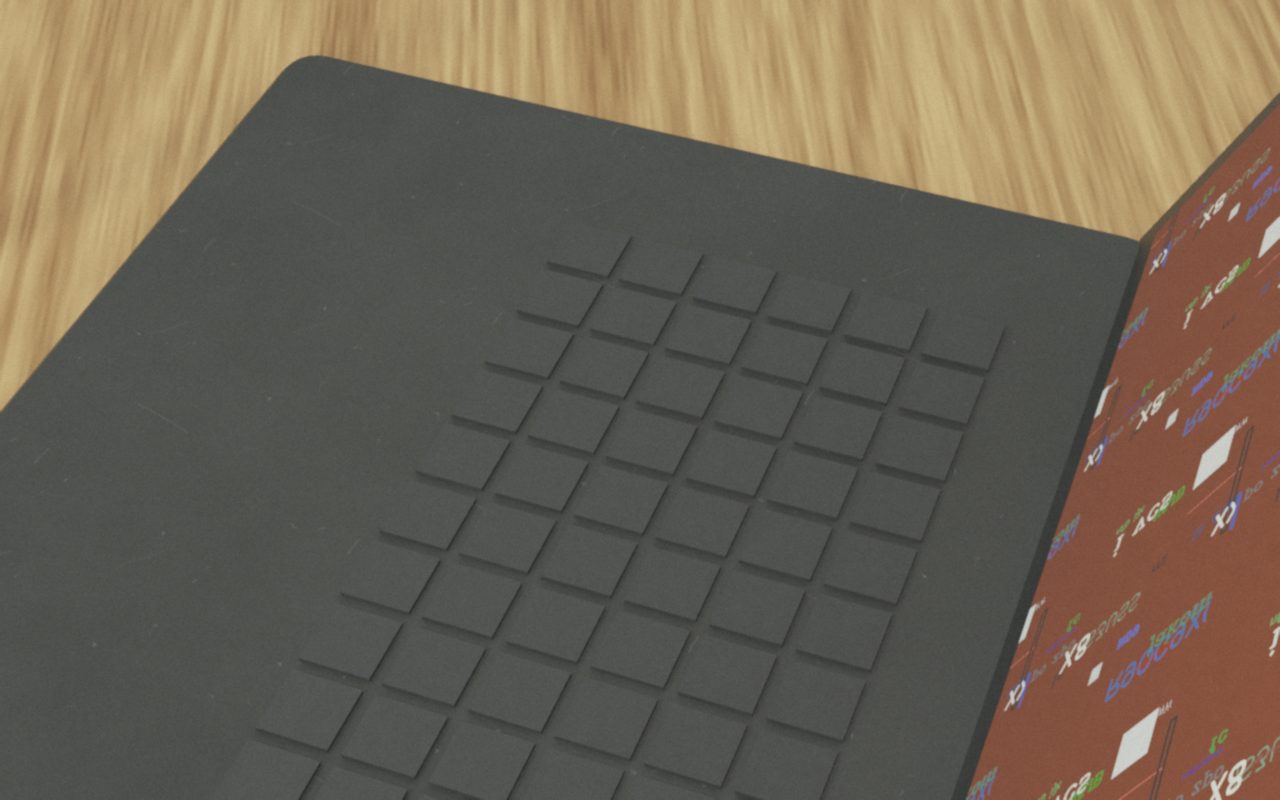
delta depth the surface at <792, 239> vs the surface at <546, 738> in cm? 10.9cm
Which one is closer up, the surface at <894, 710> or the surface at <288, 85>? the surface at <894, 710>
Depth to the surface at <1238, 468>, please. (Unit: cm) 39.3cm
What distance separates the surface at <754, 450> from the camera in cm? 50.5cm
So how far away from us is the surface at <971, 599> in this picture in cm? 47.4cm
